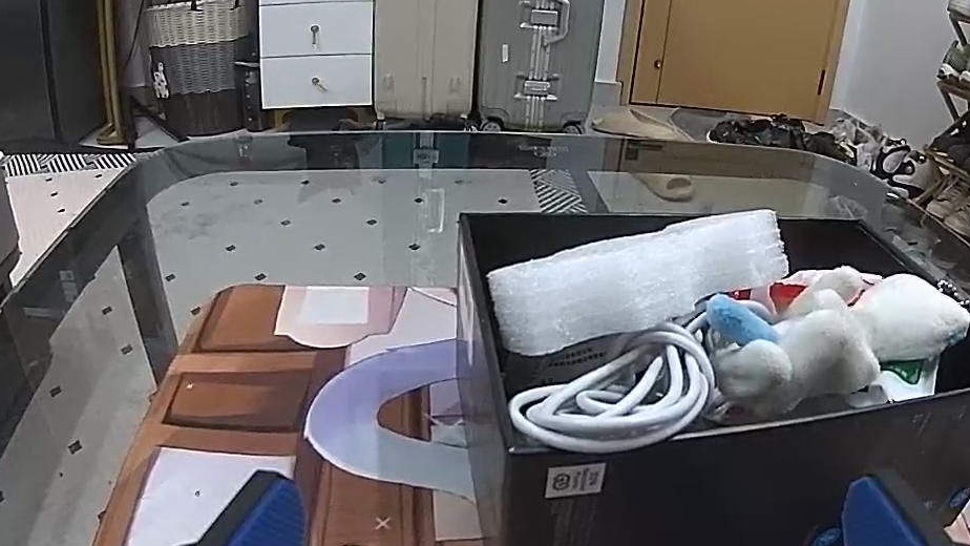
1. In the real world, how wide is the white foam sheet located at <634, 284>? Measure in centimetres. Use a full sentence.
In reality, the white foam sheet located at <634, 284> is 2.7 cm wide.
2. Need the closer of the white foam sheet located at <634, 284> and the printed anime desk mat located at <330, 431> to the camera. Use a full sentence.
The nearer to the camera, of the white foam sheet located at <634, 284> and the printed anime desk mat located at <330, 431>, is the white foam sheet.
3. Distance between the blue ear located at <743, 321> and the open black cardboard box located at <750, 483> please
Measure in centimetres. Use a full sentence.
The 3D distance between the blue ear located at <743, 321> and the open black cardboard box located at <750, 483> comes to 4.5 cm.
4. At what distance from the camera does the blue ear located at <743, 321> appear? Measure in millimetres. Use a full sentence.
The blue ear located at <743, 321> has a depth from the camera of 174 mm.
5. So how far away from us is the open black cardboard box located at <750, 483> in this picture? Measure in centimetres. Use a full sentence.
The open black cardboard box located at <750, 483> appears at a camera distance of 15.3 cm.
